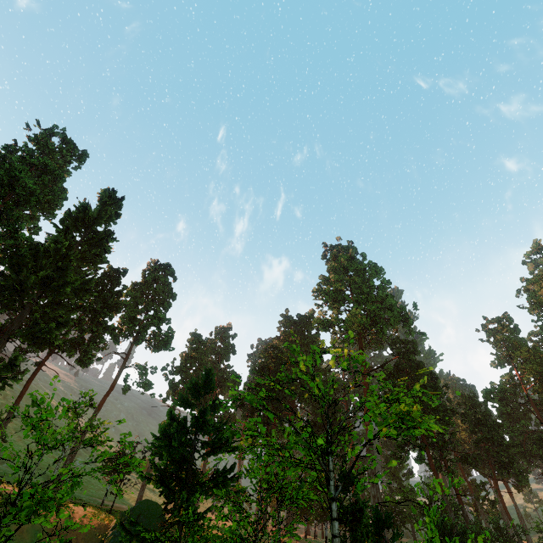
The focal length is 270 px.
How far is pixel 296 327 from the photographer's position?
5812 centimetres

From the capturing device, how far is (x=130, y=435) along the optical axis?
10.3m

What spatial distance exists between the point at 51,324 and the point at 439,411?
51006mm

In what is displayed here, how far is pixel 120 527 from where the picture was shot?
15891 millimetres

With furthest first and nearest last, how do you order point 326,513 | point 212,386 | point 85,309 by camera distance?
point 326,513, point 85,309, point 212,386

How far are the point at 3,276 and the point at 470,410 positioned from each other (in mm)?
69154

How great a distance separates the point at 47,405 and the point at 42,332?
65.1 feet

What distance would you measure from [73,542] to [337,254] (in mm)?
58363

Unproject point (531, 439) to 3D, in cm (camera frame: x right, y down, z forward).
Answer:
(4325, 2787, 4516)

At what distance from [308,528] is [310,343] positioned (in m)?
37.0

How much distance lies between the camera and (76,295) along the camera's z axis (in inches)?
1161

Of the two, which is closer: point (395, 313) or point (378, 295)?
point (395, 313)

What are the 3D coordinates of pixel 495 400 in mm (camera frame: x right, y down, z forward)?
(40065, 23036, 48656)

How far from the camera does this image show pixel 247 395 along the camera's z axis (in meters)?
13.5

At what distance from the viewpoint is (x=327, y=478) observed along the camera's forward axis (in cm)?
1390

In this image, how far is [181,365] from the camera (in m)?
42.6

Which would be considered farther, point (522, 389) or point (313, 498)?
point (522, 389)

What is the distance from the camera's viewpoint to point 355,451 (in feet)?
35.5

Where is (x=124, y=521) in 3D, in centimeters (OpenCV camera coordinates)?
(-1111, 1885, 2048)

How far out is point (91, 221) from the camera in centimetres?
3375

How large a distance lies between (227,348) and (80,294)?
29.9m

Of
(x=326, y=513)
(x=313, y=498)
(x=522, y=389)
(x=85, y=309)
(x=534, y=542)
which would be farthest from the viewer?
(x=534, y=542)

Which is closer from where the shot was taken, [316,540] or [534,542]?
[316,540]
